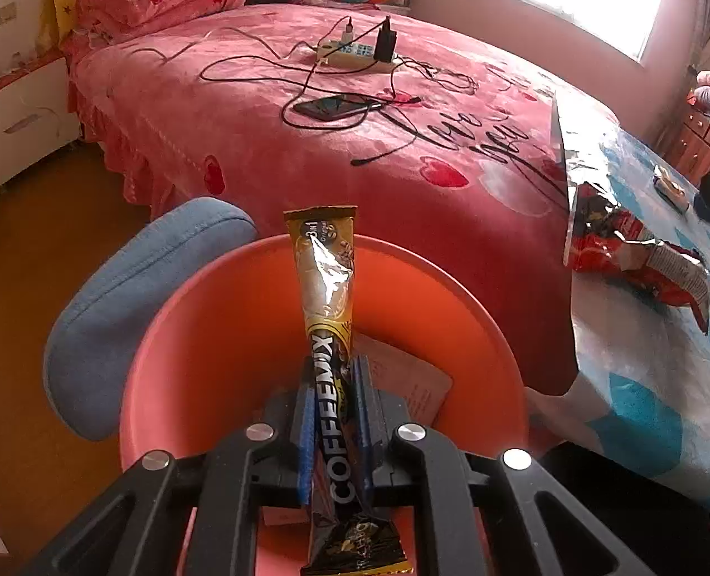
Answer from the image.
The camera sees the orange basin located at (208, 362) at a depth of one hundred ninety-four millimetres.
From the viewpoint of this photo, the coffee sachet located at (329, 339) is one hundred thirteen millimetres away.
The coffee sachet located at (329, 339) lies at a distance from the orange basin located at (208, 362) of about one hundred nineteen millimetres.
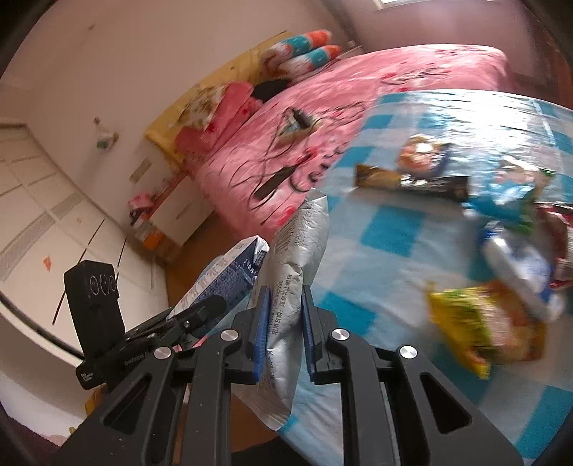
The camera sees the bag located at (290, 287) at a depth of one hundred five millimetres.
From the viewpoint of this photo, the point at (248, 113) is one thousand five hundred five millimetres away.
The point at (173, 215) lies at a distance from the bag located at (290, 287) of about one thousand eight hundred thirty-three millimetres.
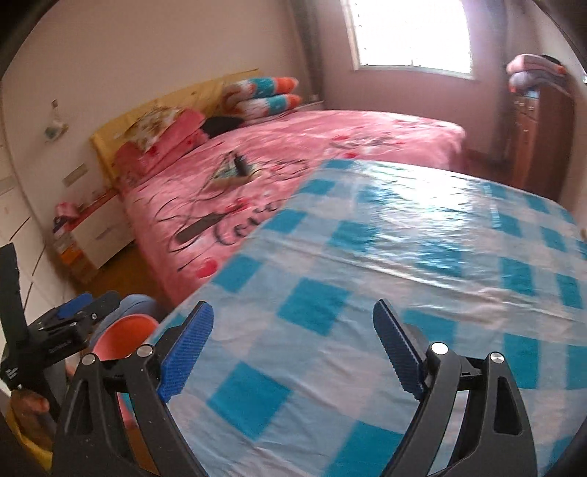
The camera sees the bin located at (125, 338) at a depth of three hundred twenty-five millimetres.
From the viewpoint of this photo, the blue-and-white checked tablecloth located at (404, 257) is two hundred thirty-seven millimetres away.
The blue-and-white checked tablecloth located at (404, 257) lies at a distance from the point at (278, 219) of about one hundred ninety-two millimetres.
